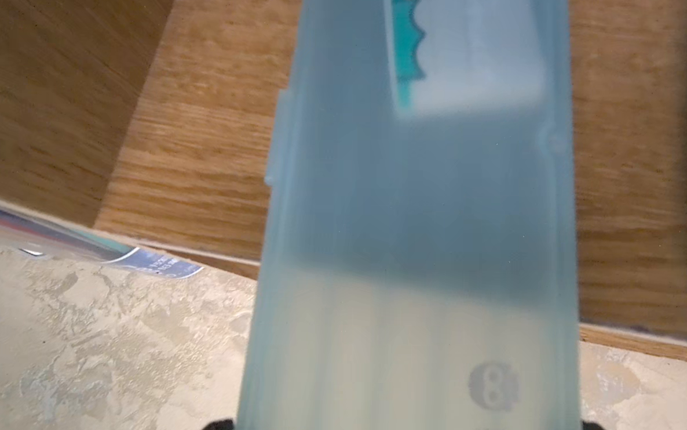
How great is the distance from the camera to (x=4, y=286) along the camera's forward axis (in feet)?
1.137

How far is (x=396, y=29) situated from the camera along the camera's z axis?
104 mm

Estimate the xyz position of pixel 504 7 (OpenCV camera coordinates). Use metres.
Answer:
(0.043, -0.052, 0.100)

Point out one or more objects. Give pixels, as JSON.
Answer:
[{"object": "translucent light blue case", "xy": [412, 242]}]

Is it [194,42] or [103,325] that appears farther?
[103,325]

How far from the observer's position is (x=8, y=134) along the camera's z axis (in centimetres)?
10.7

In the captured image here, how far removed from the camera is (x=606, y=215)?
0.340 feet

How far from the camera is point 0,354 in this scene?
1.087 feet

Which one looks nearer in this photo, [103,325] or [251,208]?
[251,208]

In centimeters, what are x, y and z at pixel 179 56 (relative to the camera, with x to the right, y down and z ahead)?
(-5.4, -5.0, 14.4)

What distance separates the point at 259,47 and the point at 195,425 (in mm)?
249

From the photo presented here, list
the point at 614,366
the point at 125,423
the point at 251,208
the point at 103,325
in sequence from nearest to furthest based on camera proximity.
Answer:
the point at 251,208 → the point at 614,366 → the point at 125,423 → the point at 103,325

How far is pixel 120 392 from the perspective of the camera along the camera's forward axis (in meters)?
0.303

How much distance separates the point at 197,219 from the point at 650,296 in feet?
0.437

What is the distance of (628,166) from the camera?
0.106m

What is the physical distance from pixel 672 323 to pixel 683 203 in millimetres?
33

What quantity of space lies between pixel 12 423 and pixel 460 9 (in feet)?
1.279

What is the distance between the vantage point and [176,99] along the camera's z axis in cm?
14.0
